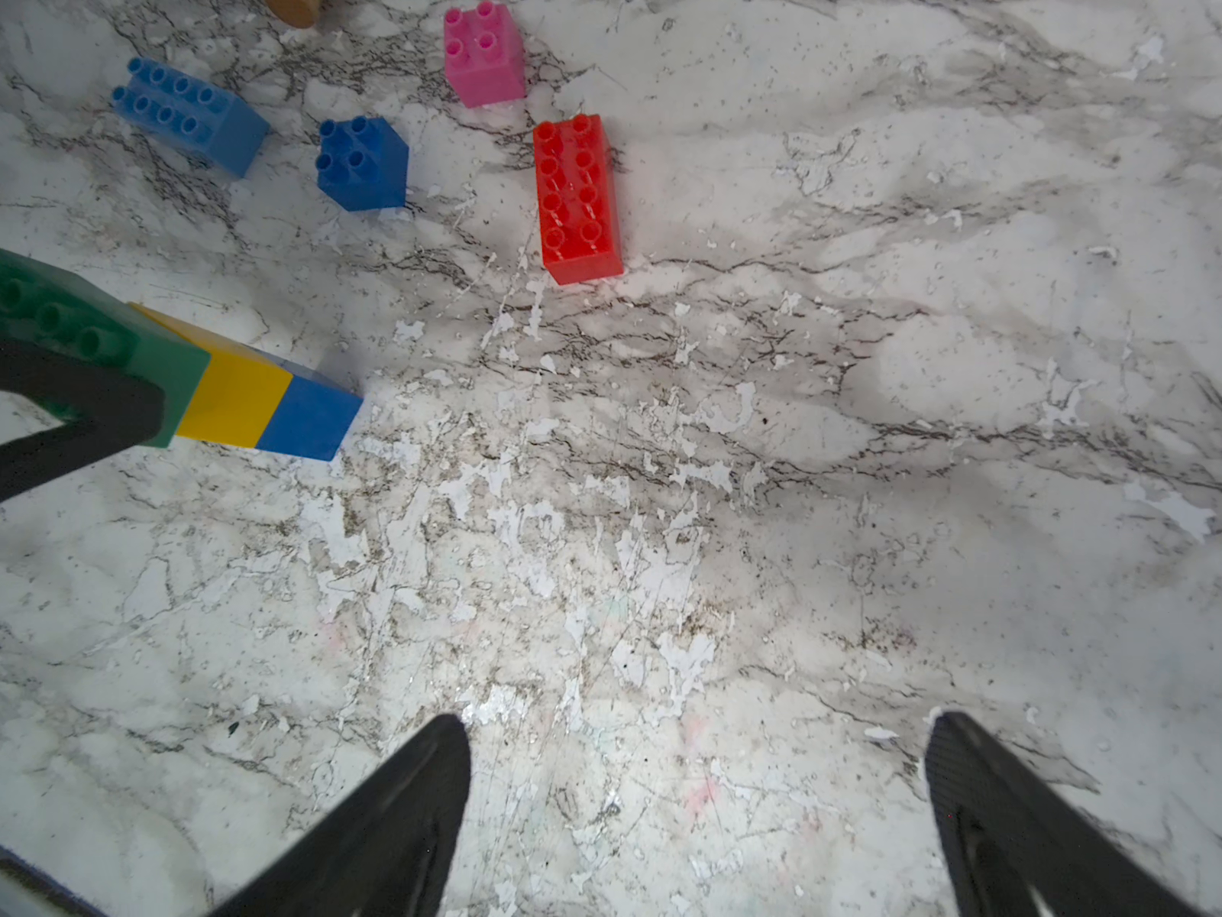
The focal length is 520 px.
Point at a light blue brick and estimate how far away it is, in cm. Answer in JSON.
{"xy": [189, 116], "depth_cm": 25.1}
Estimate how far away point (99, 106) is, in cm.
28.9
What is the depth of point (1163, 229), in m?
0.215
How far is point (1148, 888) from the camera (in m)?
0.060
